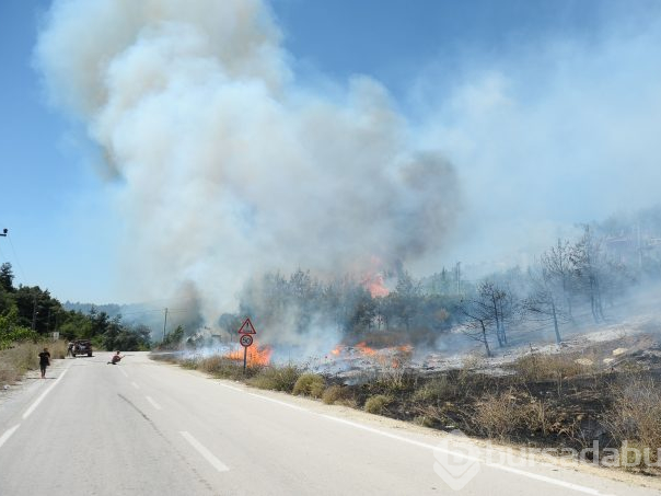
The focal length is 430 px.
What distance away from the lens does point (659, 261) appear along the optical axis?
32.2 meters

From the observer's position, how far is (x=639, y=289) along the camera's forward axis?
28.8 m

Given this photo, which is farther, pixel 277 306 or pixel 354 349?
pixel 277 306

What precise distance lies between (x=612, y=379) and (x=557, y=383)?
125 cm

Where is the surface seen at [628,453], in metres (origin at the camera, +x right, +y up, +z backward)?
(3.73, -2.58, -5.26)

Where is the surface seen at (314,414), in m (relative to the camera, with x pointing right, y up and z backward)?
(-0.33, -3.58, -9.37)

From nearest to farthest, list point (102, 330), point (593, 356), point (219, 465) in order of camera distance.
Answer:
point (219, 465) < point (593, 356) < point (102, 330)

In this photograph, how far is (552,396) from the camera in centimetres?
923

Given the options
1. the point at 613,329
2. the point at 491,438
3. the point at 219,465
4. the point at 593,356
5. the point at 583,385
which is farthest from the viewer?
the point at 613,329

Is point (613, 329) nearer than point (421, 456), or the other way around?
point (421, 456)

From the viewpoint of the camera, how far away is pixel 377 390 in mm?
12198

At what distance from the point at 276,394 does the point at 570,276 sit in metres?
24.8

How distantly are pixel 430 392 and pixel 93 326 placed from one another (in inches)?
3211

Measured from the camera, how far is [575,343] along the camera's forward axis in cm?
2257

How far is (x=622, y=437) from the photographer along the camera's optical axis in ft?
19.0

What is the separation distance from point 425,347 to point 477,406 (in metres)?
24.1

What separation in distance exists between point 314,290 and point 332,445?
38.1 m

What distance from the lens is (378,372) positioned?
1394 centimetres

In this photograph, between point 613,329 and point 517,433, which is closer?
point 517,433

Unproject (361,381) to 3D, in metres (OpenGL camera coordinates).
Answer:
(1.00, -4.23, -13.71)

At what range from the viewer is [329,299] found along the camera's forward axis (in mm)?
41736

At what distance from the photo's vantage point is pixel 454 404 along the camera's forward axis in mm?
9462

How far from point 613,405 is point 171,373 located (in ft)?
66.2
